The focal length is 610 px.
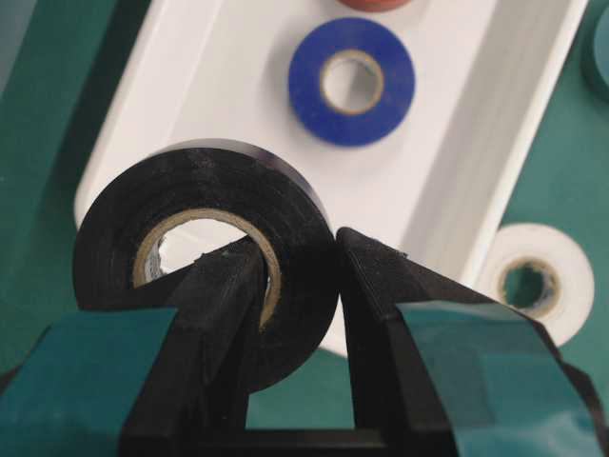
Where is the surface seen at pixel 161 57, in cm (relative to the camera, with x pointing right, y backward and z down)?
(-7.9, -35.2, -9.6)

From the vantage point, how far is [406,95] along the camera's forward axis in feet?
1.172

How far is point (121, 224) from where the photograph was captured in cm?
14.4

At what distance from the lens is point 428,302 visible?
0.102m

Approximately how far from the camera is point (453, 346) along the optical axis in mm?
89

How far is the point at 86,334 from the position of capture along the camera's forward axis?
3.55 inches

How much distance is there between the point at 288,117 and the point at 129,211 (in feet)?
0.808

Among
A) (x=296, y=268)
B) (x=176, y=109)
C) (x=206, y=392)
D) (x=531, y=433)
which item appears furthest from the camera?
(x=176, y=109)

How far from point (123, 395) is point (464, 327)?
0.165 feet

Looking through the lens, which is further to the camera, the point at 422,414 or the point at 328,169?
the point at 328,169

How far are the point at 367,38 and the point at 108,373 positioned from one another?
1.024ft

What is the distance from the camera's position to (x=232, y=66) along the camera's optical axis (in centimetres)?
37.9

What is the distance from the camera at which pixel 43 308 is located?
1.254ft

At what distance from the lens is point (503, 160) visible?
34.1 cm

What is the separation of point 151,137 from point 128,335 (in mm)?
294

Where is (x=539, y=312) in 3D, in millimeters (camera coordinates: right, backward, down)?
(146, -364, 54)

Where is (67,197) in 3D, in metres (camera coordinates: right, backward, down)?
(-0.144, -0.380, -0.016)

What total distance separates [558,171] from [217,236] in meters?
0.216

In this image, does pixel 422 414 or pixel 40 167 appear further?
pixel 40 167

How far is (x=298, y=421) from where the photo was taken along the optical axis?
15.06 inches

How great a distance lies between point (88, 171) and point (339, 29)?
0.167 metres

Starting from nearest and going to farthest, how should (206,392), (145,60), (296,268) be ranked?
1. (206,392)
2. (296,268)
3. (145,60)

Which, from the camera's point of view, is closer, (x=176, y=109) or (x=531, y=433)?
(x=531, y=433)
